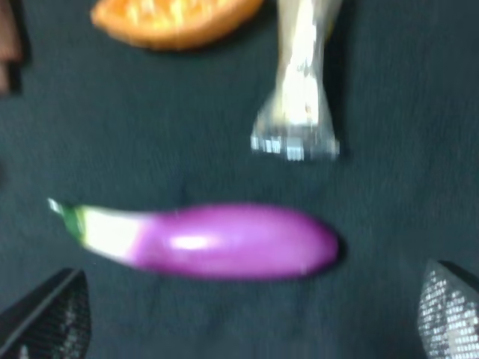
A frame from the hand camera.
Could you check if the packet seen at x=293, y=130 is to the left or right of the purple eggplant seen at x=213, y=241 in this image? Right.
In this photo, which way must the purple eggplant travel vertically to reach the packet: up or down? Up.
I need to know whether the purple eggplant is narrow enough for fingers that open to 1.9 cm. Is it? No.
